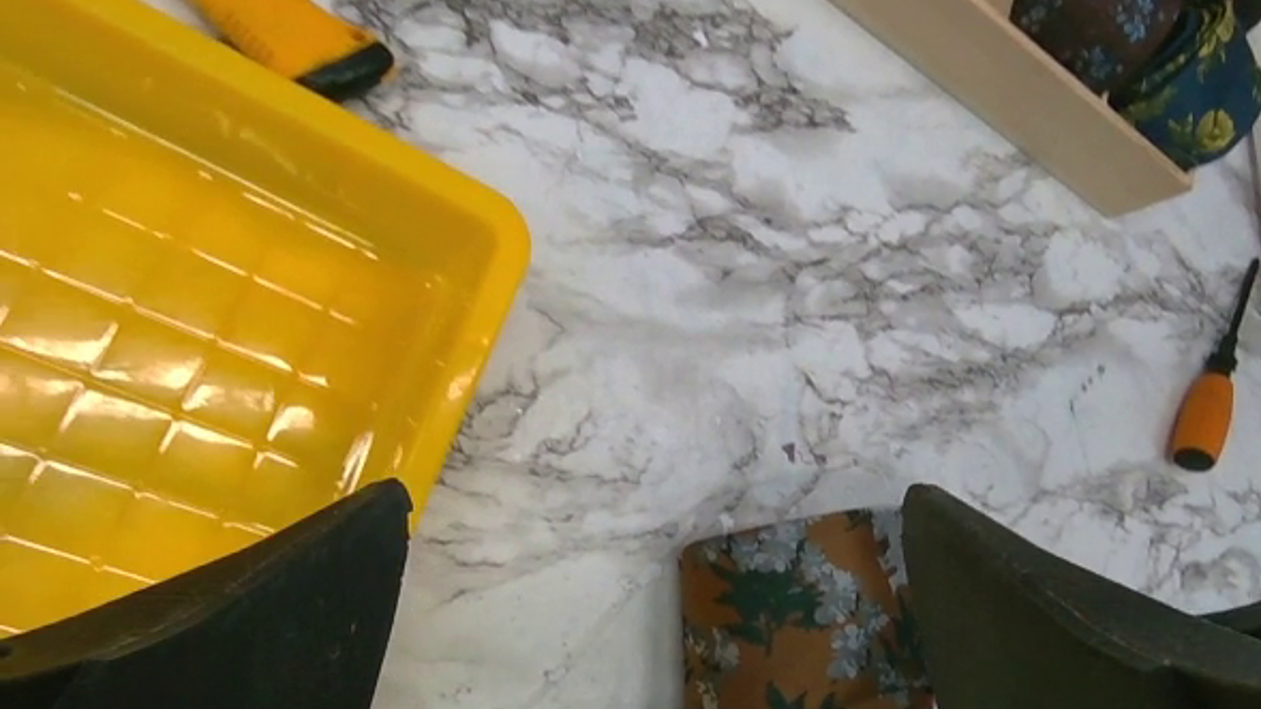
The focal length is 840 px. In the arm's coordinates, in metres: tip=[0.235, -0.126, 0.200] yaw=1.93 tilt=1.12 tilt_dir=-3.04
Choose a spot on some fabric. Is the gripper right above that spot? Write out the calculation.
Fabric: at (797, 611)
Going straight down, the gripper lands at: (446, 529)
Gap right in the picture ≈ 0.119 m
Gap up in the picture ≈ -0.031 m
Picture right, in the arm's axes = (cos(yaw), sin(yaw)) = (cos(1.93), sin(1.93)) = (-0.352, 0.936)
Picture up, in the arm's axes = (-sin(yaw), cos(yaw)) = (-0.936, -0.352)
Move = gap right * picture right + gap up * picture up = 0.119 * (-0.352, 0.936) + (-0.031) * (-0.936, -0.352) = (-0.013, 0.122) m
Goal = tip + move = (0.235, -0.126) + (-0.013, 0.122) = (0.222, -0.004) m
Length of the move = sqrt((-0.013)^2 + 0.122^2) = 0.123 m
Lined up (within 0.02 m)? 0.123 >= 0.02, so no
